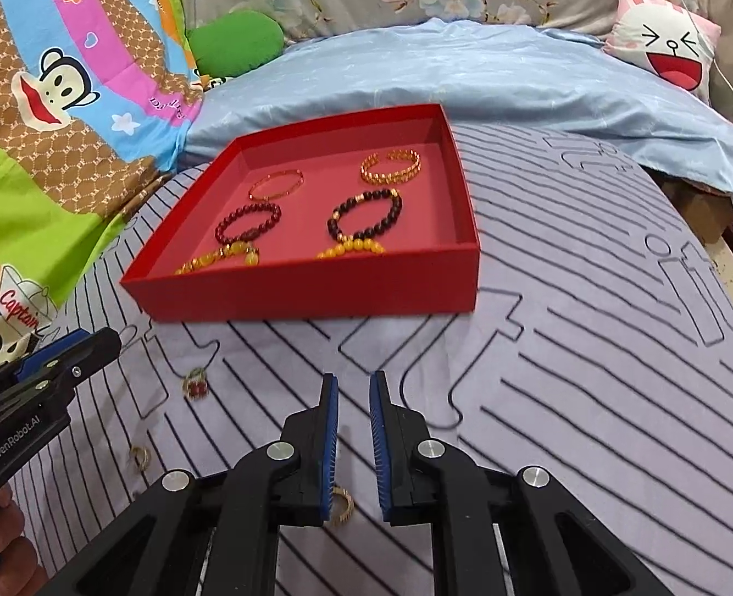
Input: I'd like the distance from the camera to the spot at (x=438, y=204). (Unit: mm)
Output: 264 millimetres
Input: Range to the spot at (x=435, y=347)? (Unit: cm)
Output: 18.2 centimetres
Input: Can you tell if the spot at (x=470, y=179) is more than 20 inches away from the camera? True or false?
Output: false
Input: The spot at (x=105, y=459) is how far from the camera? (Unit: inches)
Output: 6.4 inches
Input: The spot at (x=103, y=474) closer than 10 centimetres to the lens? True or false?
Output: false
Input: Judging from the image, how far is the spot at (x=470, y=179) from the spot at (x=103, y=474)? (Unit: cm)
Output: 37.4 centimetres
